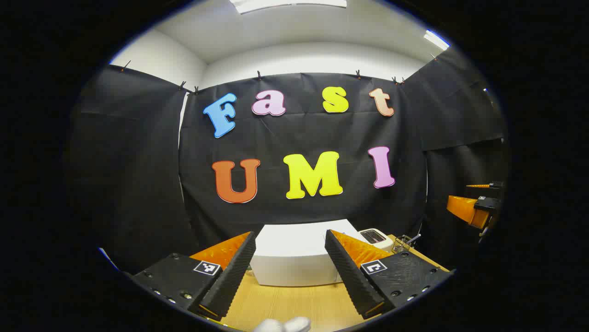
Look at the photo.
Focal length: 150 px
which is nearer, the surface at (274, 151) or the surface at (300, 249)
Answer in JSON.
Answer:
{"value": "surface at (300, 249)"}
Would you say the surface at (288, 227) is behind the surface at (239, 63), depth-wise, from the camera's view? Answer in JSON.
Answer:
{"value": false}
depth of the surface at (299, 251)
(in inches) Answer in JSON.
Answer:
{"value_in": 14.8}
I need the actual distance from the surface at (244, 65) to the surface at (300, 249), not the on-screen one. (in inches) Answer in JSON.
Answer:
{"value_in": 55.3}
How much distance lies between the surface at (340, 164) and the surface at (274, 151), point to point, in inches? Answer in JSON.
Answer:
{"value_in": 15.5}
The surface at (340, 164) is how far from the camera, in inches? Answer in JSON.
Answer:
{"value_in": 32.6}
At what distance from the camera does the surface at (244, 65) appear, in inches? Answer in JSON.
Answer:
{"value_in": 34.5}
